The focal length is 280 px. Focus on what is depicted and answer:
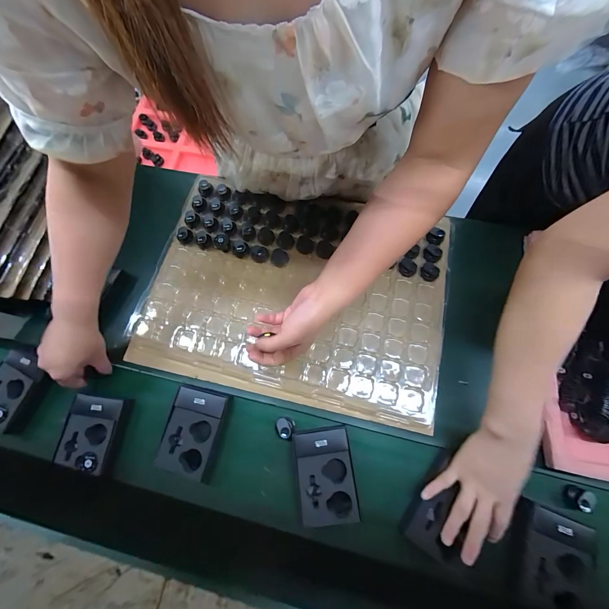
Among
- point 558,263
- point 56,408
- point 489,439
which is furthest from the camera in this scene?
point 56,408

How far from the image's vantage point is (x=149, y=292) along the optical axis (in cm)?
51.6

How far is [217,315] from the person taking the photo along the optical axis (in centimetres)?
49.1

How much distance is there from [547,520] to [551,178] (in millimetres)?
489

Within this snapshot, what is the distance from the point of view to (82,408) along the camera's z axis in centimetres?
44.2

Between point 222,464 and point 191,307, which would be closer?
point 222,464

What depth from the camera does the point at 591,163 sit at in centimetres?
38.2

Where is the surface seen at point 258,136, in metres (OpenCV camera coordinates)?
(-0.041, -0.149, 0.251)

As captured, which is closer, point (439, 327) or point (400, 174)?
point (400, 174)

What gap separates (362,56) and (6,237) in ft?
1.786

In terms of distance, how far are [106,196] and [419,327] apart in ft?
1.599

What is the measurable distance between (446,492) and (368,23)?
496mm

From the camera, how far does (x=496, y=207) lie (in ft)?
1.772

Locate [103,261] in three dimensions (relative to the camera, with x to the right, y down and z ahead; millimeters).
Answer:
(-269, -58, 380)

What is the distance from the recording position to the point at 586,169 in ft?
1.281

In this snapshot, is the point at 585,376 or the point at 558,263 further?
the point at 585,376

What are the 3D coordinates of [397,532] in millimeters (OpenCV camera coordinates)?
(129, 315, 392)

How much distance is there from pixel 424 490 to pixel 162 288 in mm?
526

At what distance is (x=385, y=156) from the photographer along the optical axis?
0.442 metres

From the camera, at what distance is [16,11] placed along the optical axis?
0.165 meters

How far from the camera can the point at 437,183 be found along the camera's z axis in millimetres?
281

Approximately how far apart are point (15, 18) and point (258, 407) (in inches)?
18.04

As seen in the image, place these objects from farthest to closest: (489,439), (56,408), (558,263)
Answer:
(56,408) → (489,439) → (558,263)
